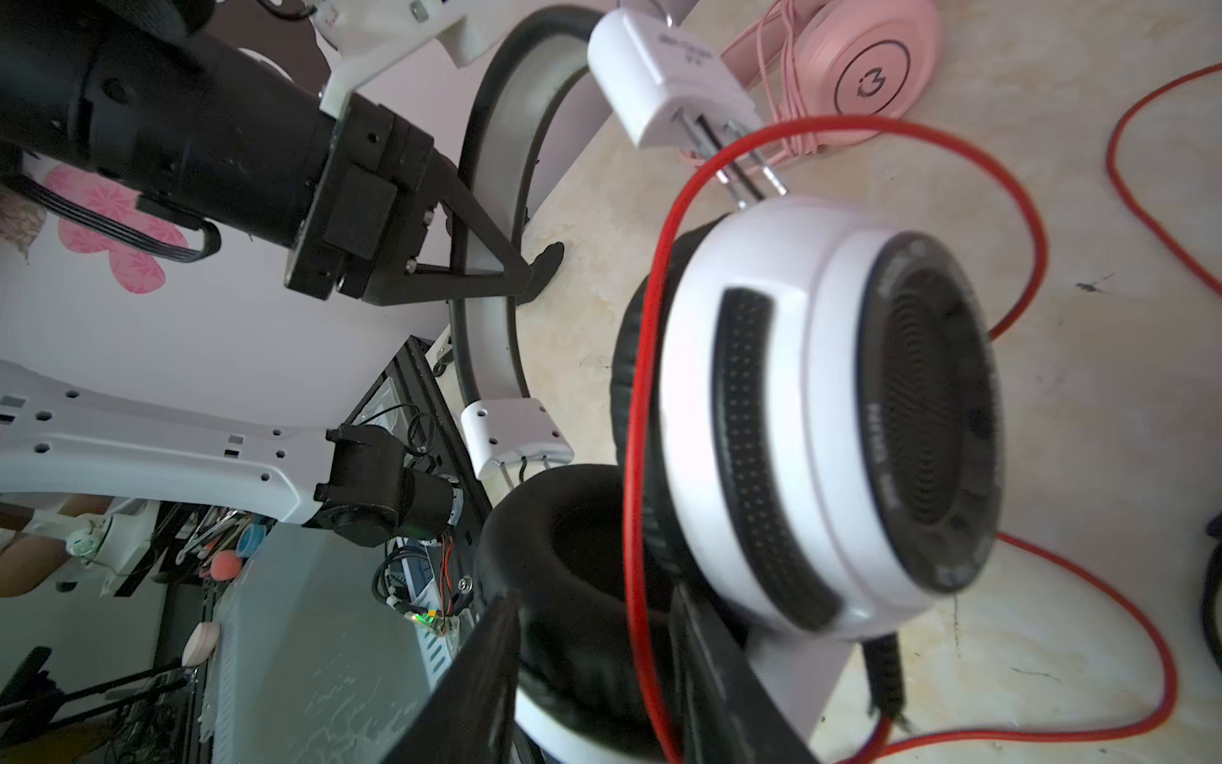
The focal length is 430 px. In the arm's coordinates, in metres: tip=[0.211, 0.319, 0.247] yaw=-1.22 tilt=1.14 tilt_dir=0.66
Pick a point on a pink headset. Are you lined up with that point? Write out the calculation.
Pink headset: pixel (855, 49)
Going straight down, the gripper lands at: (591, 607)
Error right in the image ≈ 0.143 m
Error up in the image ≈ 0.332 m
Image right, in the arm's axes = (cos(yaw), sin(yaw)) = (cos(-1.22), sin(-1.22)) = (0.344, -0.939)
Image up, in the arm's axes = (-sin(yaw), cos(yaw)) = (0.939, 0.344)
Move = error right × image right + error up × image up = 0.143 × (0.344, -0.939) + 0.332 × (0.939, 0.344) = (0.361, -0.020) m
New position = tip + move = (0.211, 0.319) + (0.361, -0.020) = (0.572, 0.299) m
Length of the move = √(0.361² + (-0.020)²) = 0.362 m
Lined up (within 0.02 m)? 0.362 ≥ 0.02, so no
